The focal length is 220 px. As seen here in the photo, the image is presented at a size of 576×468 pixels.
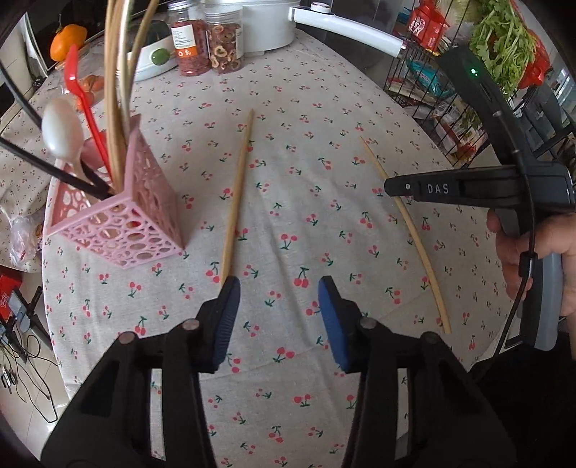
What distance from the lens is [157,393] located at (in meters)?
0.13

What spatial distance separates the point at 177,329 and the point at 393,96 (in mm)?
598

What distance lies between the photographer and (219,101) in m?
0.27

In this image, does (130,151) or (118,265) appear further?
(118,265)

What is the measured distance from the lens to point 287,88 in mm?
285

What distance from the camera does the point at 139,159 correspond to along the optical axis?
0.12 m

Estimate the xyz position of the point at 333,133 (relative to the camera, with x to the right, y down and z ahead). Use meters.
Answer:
(0.070, -0.117, 0.253)

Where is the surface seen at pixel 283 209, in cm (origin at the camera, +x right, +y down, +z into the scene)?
(0.5, -1.6, 20.6)

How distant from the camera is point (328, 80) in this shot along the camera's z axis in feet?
1.00

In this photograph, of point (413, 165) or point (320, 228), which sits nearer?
point (320, 228)

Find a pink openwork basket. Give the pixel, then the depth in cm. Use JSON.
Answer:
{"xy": [119, 223], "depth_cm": 11.2}

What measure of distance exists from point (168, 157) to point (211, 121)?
7.2 centimetres

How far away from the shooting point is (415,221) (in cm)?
20.7

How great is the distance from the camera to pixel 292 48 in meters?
0.35

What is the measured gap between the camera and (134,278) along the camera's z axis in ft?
0.56

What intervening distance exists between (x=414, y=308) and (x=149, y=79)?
518 millimetres

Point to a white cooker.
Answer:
(262, 25)

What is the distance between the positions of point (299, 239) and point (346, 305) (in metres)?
0.11

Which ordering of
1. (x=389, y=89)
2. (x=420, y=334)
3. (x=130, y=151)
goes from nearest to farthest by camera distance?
1. (x=130, y=151)
2. (x=420, y=334)
3. (x=389, y=89)
